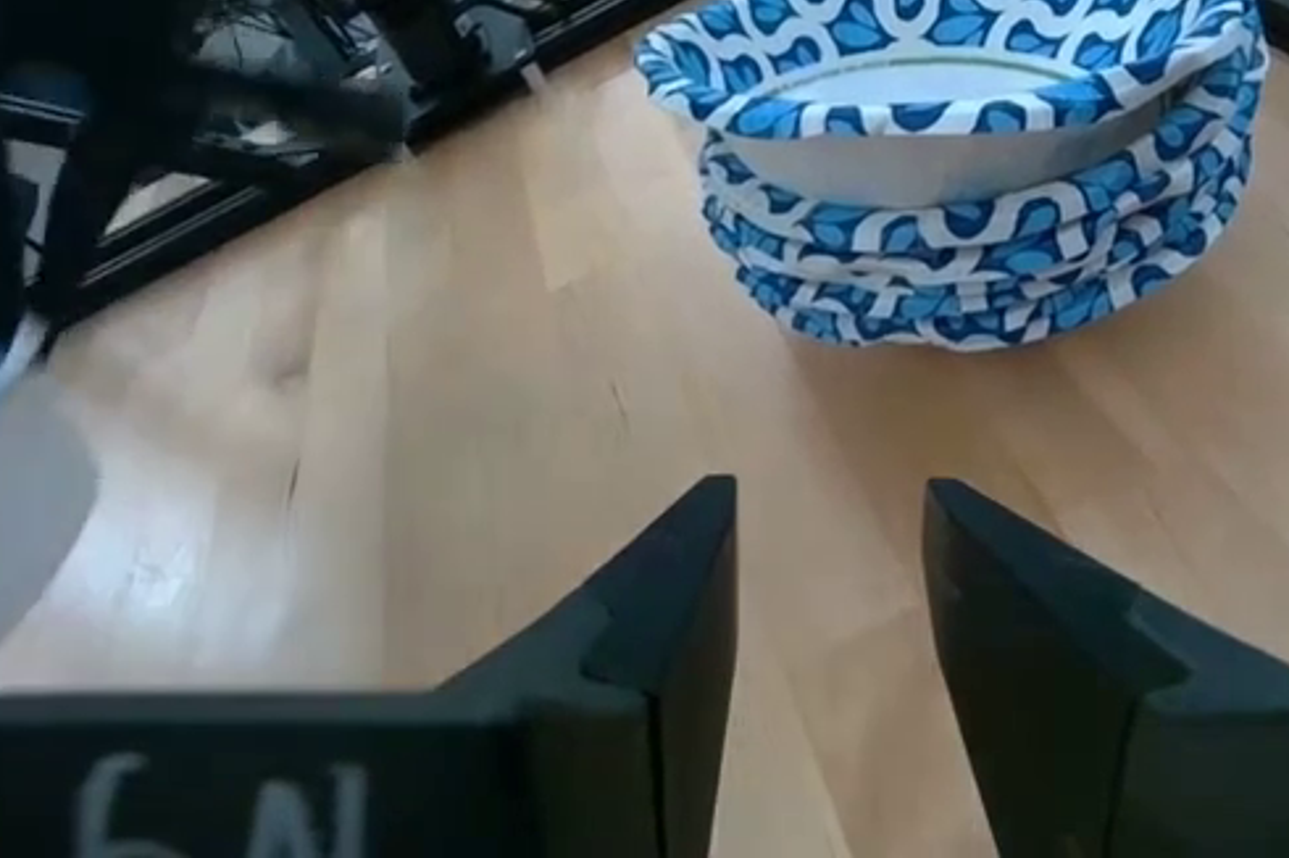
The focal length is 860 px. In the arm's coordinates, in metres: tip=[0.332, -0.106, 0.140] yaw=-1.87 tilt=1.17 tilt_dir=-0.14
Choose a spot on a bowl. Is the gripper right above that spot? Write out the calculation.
Bowl: pixel (927, 80)
Where the gripper would land: (1010, 855)
Gap right in the picture ≈ 0.029 m, ignoring height (the point only appears left of the landing spot because of the viewpoint)
Gap up in the picture ≈ 0.249 m
Picture right, in the arm's axes = (cos(yaw), sin(yaw)) = (cos(-1.87), sin(-1.87)) = (-0.295, -0.956)
Picture up, in the arm's axes = (-sin(yaw), cos(yaw)) = (0.956, -0.295)
Move = gap right · picture right + gap up · picture up = 0.029 · (-0.295, -0.956) + 0.249 · (0.956, -0.295) = (0.229, -0.101) m
Goal = tip + move = (0.332, -0.106) + (0.229, -0.101) = (0.561, -0.207) m
Distance to move = √(0.229² + (-0.101)²) = 0.250 m
Lined up (within 0.02 m)? 0.250 ≥ 0.02, so no
